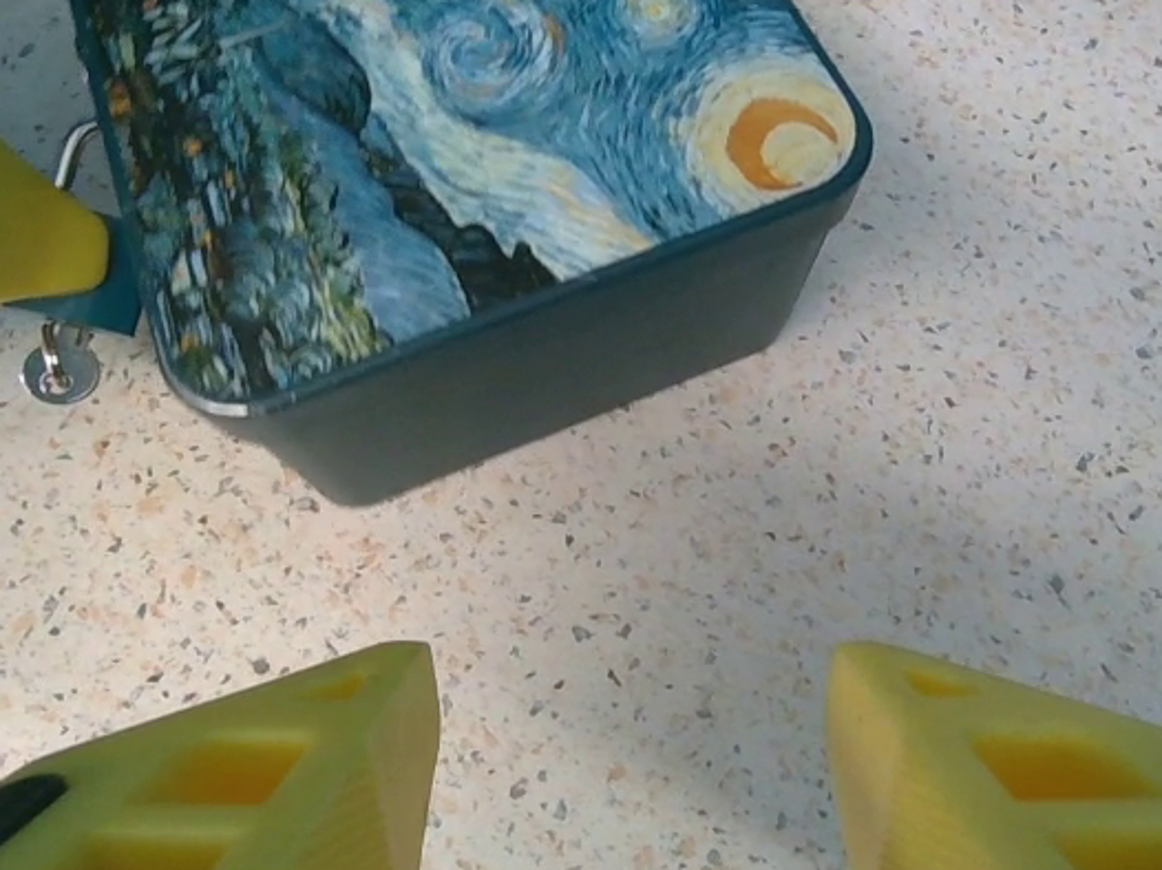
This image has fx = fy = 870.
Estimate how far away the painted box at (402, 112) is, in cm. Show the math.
Physical span ≈ 12.7 cm
Opposite edges: (118, 184), (795, 15)
Span in pixels = sqrt((795 - 118)^2 + (184 - 15)^2) = 698 px
Depth = focal length * physical span / span in pixels = 870 * 12.7 / 698 = 15.8 cm
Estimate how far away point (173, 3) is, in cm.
16.5
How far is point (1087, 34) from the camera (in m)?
0.263
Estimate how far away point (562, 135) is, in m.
0.155
